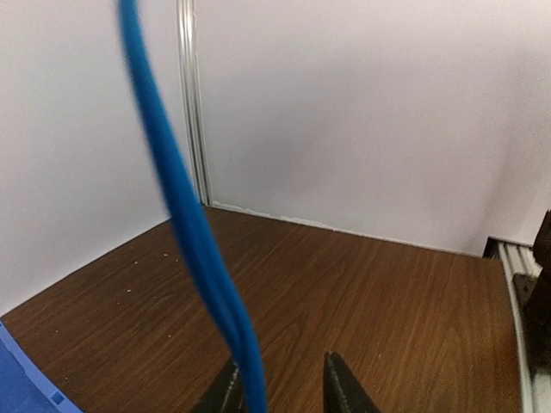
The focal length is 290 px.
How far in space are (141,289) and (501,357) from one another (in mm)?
507

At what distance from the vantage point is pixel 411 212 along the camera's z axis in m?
0.53

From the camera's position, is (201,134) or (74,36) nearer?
(74,36)

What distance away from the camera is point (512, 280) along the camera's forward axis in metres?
0.35

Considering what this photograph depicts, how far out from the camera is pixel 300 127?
58.3 cm

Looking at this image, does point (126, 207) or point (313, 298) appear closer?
point (313, 298)

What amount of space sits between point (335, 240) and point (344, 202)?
0.11 meters

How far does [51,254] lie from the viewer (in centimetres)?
43.3

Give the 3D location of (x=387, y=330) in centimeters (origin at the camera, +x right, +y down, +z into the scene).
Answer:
(12.6, 13.8, 31.4)

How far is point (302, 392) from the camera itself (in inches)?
9.78

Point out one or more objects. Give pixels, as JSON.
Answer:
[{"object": "blue cable", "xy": [197, 232]}]

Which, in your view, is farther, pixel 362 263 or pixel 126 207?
pixel 126 207

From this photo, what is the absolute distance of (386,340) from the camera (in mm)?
301

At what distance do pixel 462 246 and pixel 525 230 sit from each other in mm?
137

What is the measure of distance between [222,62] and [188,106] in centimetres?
14.8

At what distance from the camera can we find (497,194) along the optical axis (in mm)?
432

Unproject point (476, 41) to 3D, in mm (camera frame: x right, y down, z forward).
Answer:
(327, -293, 353)

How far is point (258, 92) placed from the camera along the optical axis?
0.60m
